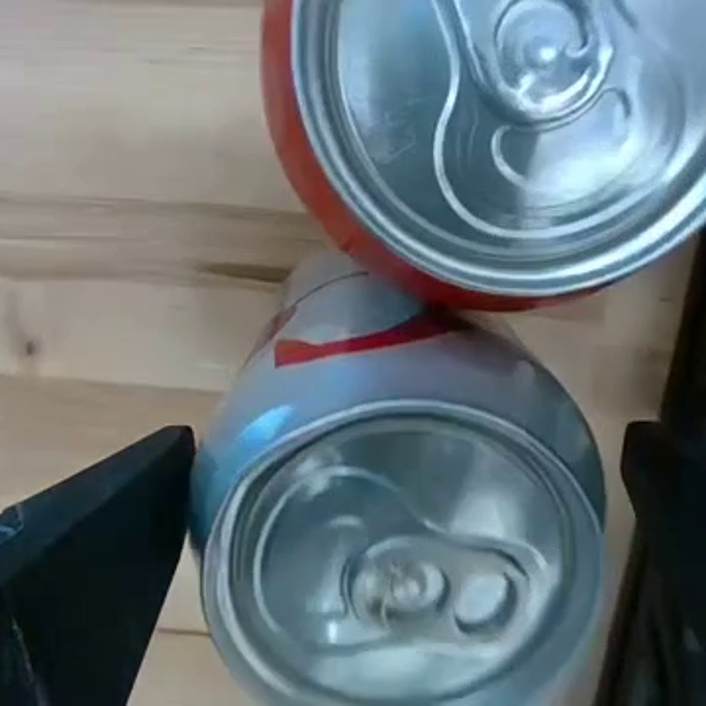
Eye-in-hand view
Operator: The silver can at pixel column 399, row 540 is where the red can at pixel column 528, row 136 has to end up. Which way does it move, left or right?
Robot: Left.
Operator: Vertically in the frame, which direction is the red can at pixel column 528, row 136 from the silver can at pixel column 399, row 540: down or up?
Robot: Up.
